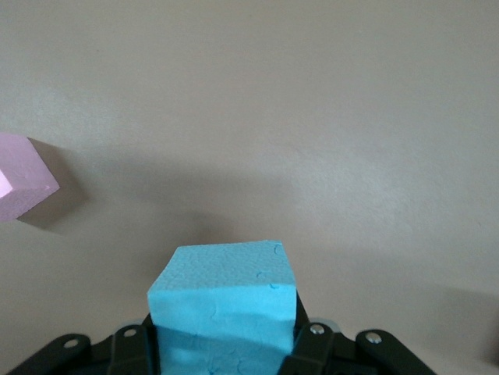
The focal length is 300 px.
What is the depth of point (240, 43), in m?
0.29
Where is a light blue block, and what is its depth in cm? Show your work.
Position in the image: (222, 300)
Edges: (150, 307), (295, 307)
Span in pixels = 295 - 150 = 145 px
True span: about 5.7 cm
Depth = focal length * true span / span in pixels = 300 * 5.7 / 145 = 11.8 cm
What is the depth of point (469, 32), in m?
0.28
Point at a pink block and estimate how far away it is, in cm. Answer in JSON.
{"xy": [26, 180], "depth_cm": 26.7}
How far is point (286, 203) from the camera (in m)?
0.29
